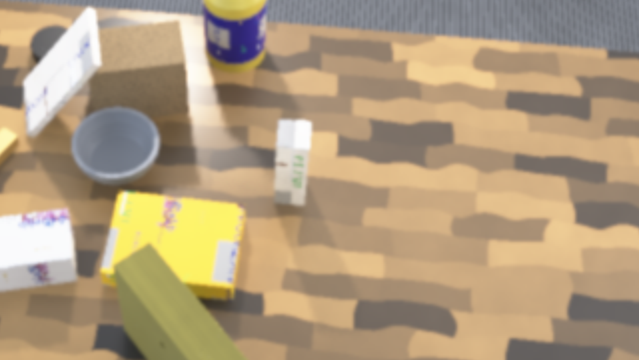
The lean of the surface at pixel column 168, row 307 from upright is 90 deg.
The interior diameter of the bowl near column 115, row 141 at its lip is 8.2 cm.
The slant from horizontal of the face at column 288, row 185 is 90 deg.
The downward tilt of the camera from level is 55 deg.
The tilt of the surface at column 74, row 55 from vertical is 38 deg.
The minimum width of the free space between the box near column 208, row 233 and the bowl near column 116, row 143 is 1.0 cm.
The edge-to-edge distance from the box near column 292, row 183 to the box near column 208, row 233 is 3.6 cm.
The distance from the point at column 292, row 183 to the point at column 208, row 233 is 9.9 cm.
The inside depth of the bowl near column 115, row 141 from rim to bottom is 3.0 cm.
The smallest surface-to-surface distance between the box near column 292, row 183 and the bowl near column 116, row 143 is 12.3 cm.
